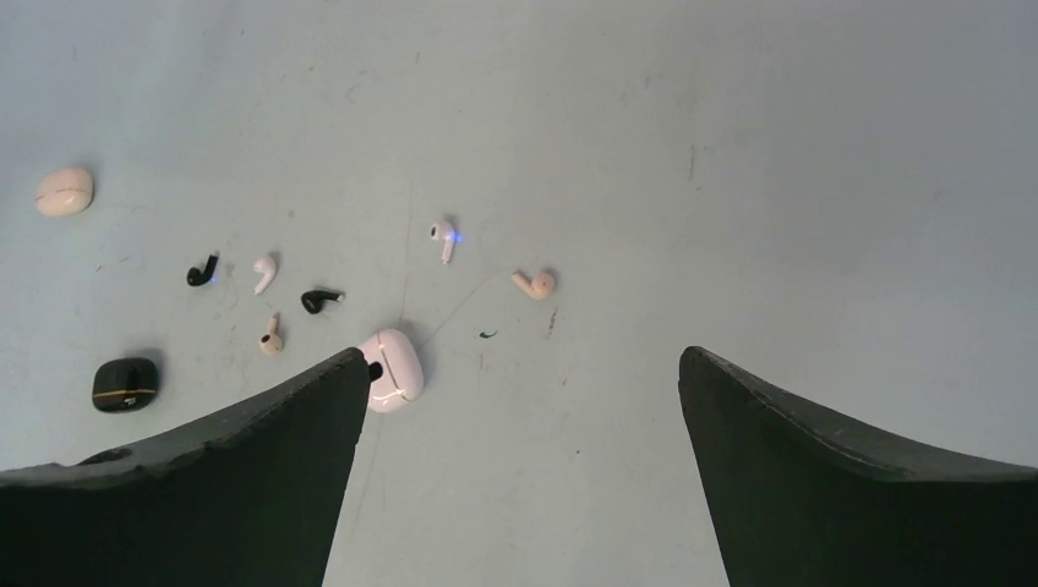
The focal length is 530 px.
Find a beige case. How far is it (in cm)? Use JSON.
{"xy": [63, 191], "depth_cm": 49.1}
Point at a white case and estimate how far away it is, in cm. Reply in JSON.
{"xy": [393, 367], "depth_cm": 35.2}
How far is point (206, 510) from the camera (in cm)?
7.5
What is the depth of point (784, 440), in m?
0.088
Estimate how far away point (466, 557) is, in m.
0.336
